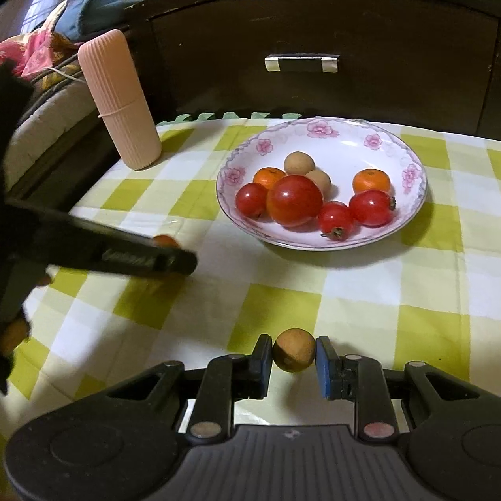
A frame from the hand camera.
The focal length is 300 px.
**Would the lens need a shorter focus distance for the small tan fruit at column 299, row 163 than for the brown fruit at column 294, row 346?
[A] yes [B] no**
B

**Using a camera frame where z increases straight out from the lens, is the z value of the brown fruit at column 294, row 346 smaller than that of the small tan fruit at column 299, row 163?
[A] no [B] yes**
B

